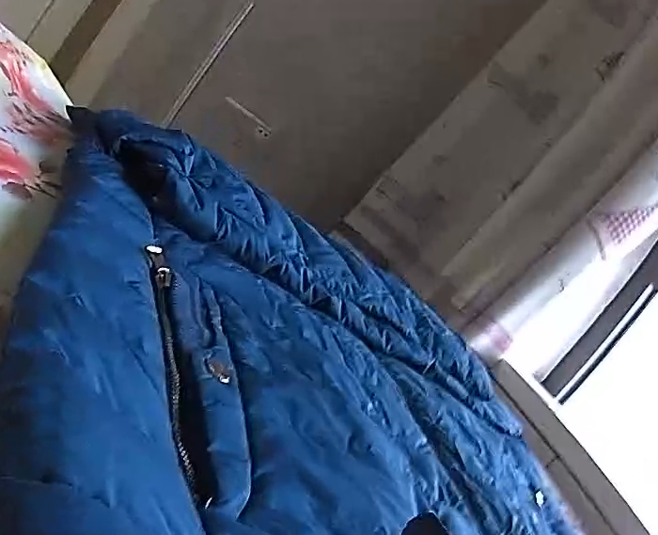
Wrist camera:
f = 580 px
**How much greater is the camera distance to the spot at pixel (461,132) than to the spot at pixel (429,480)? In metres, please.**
0.99

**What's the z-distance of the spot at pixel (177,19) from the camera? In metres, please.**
1.24

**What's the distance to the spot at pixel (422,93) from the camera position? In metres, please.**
1.51

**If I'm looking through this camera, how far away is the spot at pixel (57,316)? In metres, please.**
0.17

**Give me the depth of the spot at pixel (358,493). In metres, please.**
0.22

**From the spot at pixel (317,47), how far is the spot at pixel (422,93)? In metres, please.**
0.31

